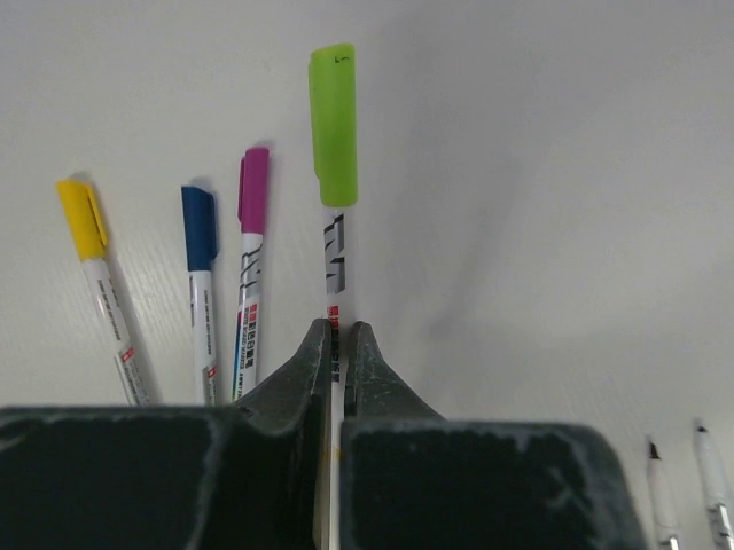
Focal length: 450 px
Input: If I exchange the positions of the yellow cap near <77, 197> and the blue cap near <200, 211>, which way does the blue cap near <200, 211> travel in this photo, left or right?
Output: left
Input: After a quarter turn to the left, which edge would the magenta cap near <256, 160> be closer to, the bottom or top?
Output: bottom
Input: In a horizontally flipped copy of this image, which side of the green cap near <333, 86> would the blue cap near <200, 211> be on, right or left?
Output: right
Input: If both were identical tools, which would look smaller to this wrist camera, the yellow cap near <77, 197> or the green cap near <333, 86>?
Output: the yellow cap
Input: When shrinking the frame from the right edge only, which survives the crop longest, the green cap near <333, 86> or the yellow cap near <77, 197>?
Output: the yellow cap
